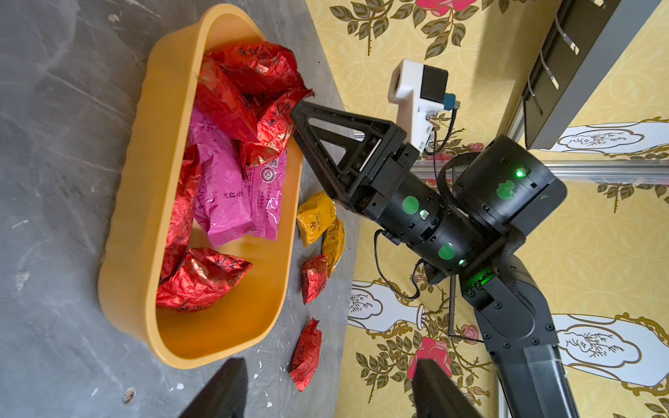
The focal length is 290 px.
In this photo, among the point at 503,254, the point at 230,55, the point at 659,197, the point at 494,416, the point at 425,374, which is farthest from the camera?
the point at 659,197

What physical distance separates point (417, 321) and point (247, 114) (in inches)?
30.36

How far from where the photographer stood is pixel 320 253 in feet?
1.907

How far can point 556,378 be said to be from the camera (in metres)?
0.255

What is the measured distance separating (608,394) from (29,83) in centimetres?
105.0

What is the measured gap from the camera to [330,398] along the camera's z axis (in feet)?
2.270

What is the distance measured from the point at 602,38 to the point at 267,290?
1.500 ft

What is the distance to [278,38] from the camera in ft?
1.278

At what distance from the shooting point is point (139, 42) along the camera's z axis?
0.206 metres

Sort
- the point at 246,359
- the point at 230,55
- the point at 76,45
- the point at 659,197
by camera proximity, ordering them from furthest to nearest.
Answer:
the point at 659,197 > the point at 246,359 > the point at 230,55 > the point at 76,45

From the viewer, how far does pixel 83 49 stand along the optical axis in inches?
6.76

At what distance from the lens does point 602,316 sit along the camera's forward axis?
2.340 ft

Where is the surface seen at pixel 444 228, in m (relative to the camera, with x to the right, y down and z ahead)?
(0.100, 0.017, 0.263)

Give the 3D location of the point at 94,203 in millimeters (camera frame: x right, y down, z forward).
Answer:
(-158, -3, 181)

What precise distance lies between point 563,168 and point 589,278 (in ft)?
0.937

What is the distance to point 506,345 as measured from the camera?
0.851 ft

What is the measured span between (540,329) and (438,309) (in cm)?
60.3

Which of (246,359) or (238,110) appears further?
(246,359)

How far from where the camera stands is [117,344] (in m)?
0.199

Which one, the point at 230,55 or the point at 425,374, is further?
the point at 230,55

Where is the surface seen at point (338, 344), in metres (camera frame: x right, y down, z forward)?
(0.008, 0.328, 0.730)

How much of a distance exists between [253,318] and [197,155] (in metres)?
0.155

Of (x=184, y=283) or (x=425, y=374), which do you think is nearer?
(x=425, y=374)
